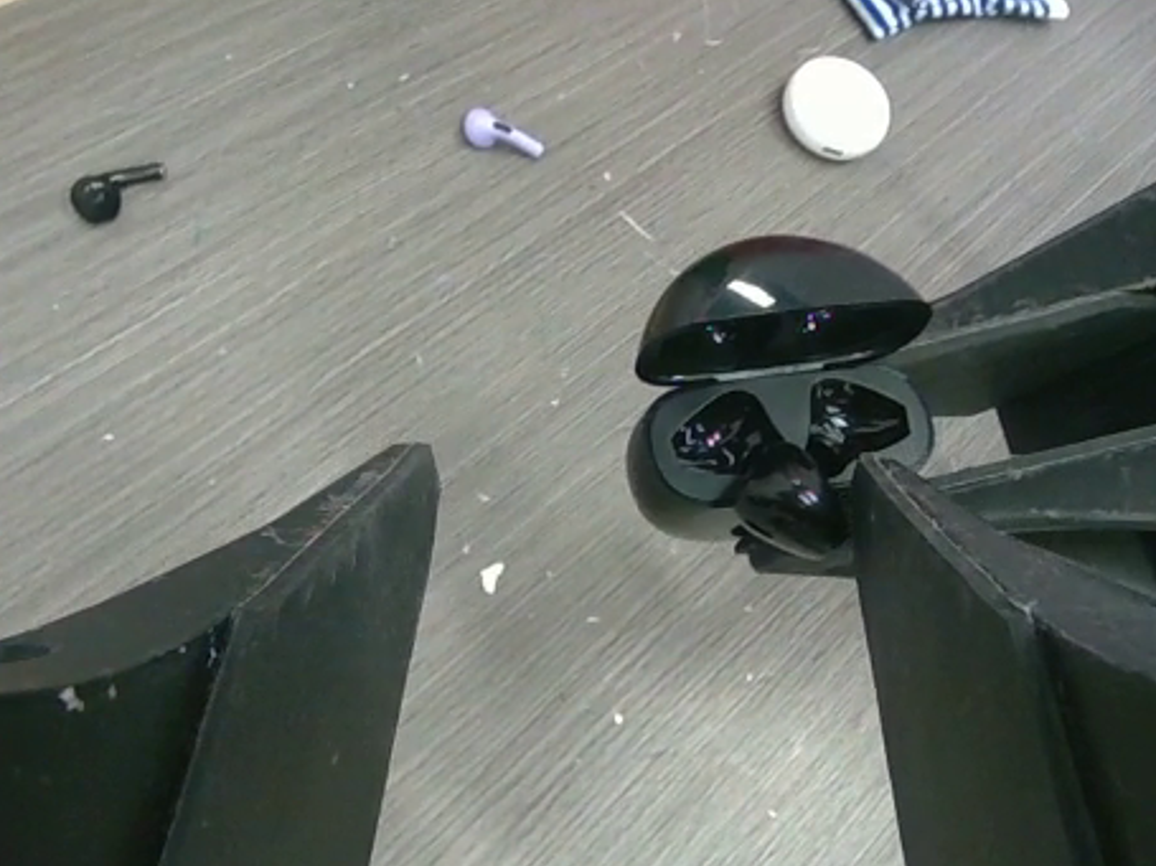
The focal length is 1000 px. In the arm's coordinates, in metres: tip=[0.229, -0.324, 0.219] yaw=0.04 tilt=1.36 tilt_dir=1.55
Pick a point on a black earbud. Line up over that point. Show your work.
Black earbud: pixel (97, 194)
Going straight down, the gripper lands at: (638, 470)
Gap right in the picture ≈ -0.142 m
Gap up in the picture ≈ 0.149 m
Picture right, in the arm's axes = (cos(yaw), sin(yaw)) = (cos(0.04), sin(0.04)) = (0.999, 0.040)
Picture up, in the arm's axes = (-sin(yaw), cos(yaw)) = (-0.040, 0.999)
Move = gap right × picture right + gap up × picture up = -0.142 × (0.999, 0.040) + 0.149 × (-0.040, 0.999) = (-0.148, 0.143) m
Target = tip + move = (0.229, -0.324) + (-0.148, 0.143) = (0.081, -0.181) m
Distance to move = √((-0.148)² + 0.143²) = 0.206 m
Lined up already (within 0.02 m)? 0.206 ≥ 0.02, so no
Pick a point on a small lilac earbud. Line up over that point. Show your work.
Small lilac earbud: pixel (486, 130)
Going straight down, the gripper lands at: (638, 470)
Gap right in the picture ≈ -0.014 m
Gap up in the picture ≈ 0.203 m
Picture right, in the arm's axes = (cos(yaw), sin(yaw)) = (cos(0.04), sin(0.04)) = (0.999, 0.040)
Picture up, in the arm's axes = (-sin(yaw), cos(yaw)) = (-0.040, 0.999)
Move = gap right × picture right + gap up × picture up = -0.014 × (0.999, 0.040) + 0.203 × (-0.040, 0.999) = (-0.022, 0.202) m
Target = tip + move = (0.229, -0.324) + (-0.022, 0.202) = (0.207, -0.122) m
Distance to move = √((-0.022)² + 0.202²) = 0.203 m
Lined up already (within 0.02 m)? 0.203 ≥ 0.02, so no
